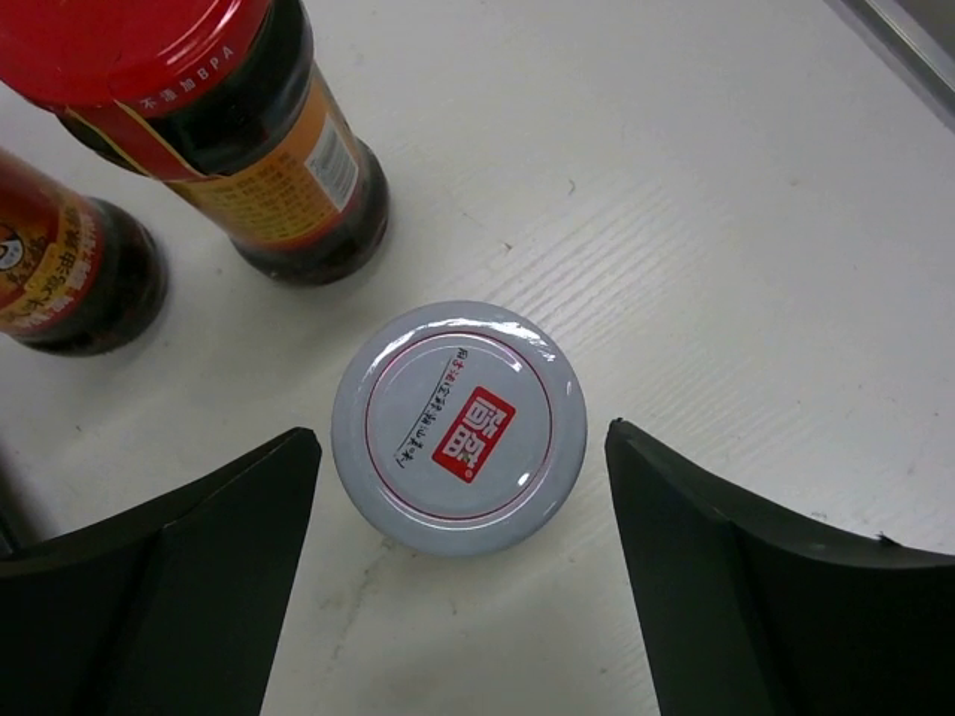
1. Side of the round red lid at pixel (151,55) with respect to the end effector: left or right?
Left
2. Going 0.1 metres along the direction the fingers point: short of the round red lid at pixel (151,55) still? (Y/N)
N
